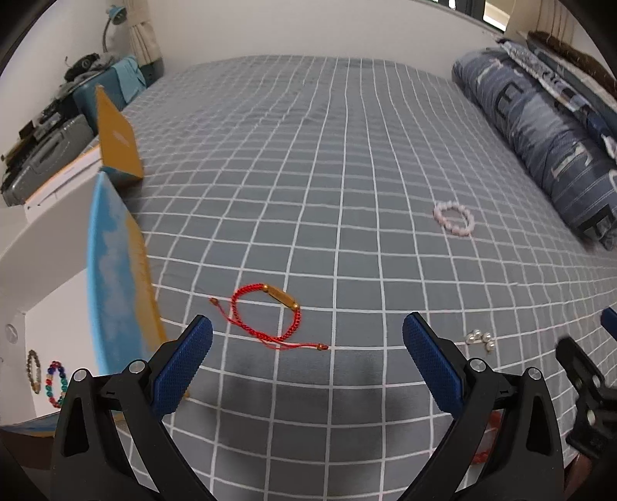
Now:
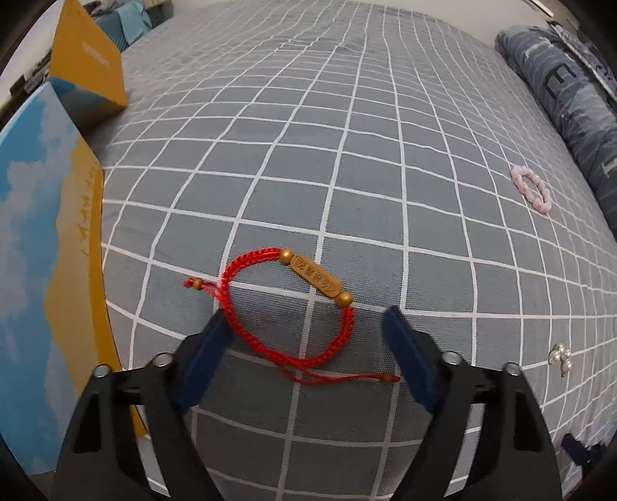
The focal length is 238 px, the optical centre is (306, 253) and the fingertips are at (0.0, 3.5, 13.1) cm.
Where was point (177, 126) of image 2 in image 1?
[193, 204]
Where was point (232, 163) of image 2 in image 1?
[234, 234]
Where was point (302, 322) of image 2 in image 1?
[278, 318]
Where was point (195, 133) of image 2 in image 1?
[207, 212]
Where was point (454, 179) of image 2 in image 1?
[377, 228]
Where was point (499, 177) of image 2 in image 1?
[420, 217]
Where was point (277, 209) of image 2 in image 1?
[262, 262]
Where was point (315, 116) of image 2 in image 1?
[284, 195]
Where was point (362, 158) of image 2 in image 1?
[312, 226]
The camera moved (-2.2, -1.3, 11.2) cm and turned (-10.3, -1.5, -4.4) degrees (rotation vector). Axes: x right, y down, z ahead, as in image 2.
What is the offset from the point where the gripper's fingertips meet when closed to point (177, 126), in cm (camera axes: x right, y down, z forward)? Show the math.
Same point in image 1: (193, 204)
Lens distortion: too large to triangulate
Estimated depth ≈ 18.1 cm
Right of the camera ≈ -12.5 cm
Down from the camera ≈ -12.3 cm
Offset = (right, down, depth) − fingertips = (-12.5, -12.3, 18.1) − (0.0, 3.5, 13.1) = (-12.5, -15.8, 5.0) cm
Between the fingers? no
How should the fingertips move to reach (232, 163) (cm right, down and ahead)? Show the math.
Same point in image 1: (234, 234)
Lens distortion: too large to triangulate
Estimated depth ≈ 15.5 cm
Right of the camera ≈ -5.3 cm
Down from the camera ≈ -6.4 cm
Offset = (right, down, depth) − fingertips = (-5.3, -6.4, 15.5) − (0.0, 3.5, 13.1) = (-5.3, -9.9, 2.4) cm
Between the fingers? no
